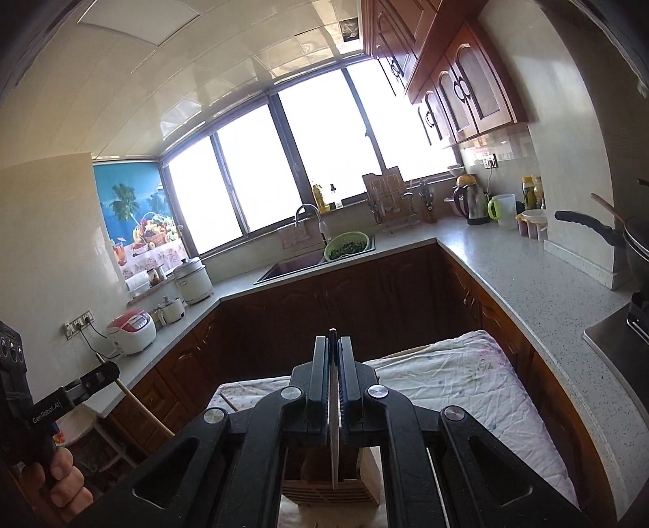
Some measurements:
Range to the point at 274,262?
Answer:
About 206 centimetres from the camera.
Seen from the camera, which is farther off, the point at 203,168 or the point at 473,283?
Answer:
the point at 203,168
What is the depth value of the point at 246,203?
Answer:
Roughly 215 centimetres.
Please compute the straight-line distance between the point at 203,168 and the point at 256,142.
Answer:
It comes to 61 centimetres.
As seen in the photo, which lies farther from the camera: the point at 256,142 or the point at 506,241?
Answer:
The point at 256,142, by depth.
What's the distance from my viewpoint to the point at 391,296?
Answer:
I'd say 142 centimetres.
